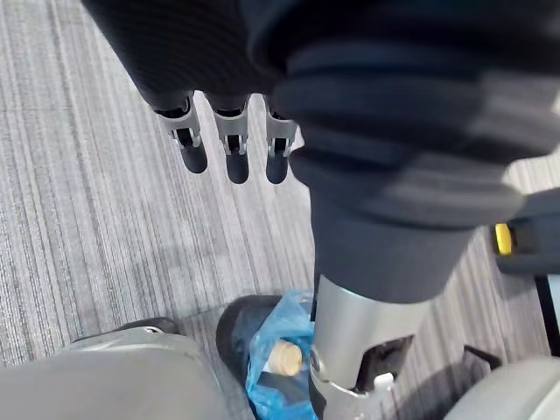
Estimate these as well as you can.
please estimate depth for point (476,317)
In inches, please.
Around 41.5 in
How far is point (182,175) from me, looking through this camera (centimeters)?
Around 59.0 cm
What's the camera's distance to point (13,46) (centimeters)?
Around 48.3 cm
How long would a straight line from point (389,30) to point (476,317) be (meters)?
Around 1.320 m
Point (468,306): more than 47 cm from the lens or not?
Yes
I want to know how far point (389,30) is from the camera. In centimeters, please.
Around 4.2 cm
